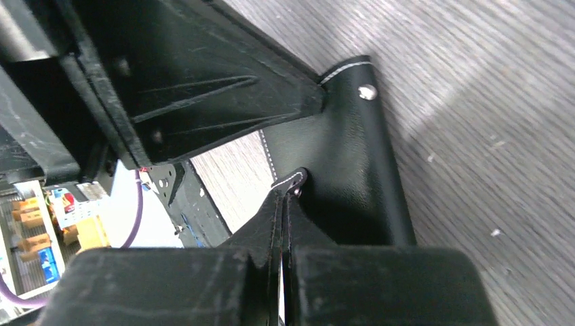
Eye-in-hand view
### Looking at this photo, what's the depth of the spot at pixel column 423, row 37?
10.9 centimeters

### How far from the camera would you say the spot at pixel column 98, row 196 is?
9.6 centimeters

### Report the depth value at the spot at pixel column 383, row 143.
12.4 centimeters

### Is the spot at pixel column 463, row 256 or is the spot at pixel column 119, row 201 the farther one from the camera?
The spot at pixel column 119, row 201

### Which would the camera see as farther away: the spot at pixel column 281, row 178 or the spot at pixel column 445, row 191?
The spot at pixel column 281, row 178

